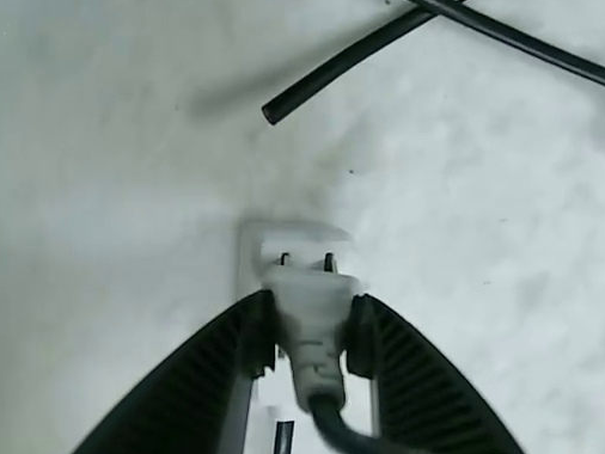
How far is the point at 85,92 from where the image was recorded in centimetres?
14.6

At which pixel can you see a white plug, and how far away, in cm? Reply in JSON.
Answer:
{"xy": [305, 306], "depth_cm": 13.0}

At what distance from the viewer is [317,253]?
15.6 centimetres

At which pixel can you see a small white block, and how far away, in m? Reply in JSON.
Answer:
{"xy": [293, 240], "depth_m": 0.154}

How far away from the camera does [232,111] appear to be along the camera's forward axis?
150 millimetres

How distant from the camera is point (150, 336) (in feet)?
0.53

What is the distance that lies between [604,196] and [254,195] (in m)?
0.11

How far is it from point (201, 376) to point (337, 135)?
0.263 ft

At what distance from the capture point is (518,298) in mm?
169

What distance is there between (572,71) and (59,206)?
0.485 feet

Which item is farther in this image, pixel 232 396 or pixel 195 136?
pixel 195 136

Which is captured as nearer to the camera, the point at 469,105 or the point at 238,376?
the point at 238,376

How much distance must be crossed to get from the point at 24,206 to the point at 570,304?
0.17m

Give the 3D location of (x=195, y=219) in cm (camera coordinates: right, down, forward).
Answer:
(-3.0, -0.2, 15.5)

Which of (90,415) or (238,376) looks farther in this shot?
(90,415)

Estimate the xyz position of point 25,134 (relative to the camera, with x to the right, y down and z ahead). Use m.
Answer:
(-0.073, -0.024, 0.147)

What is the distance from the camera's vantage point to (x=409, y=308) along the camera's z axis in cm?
16.7

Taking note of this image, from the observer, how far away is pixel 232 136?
15.2 cm

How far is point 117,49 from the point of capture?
14.5 cm
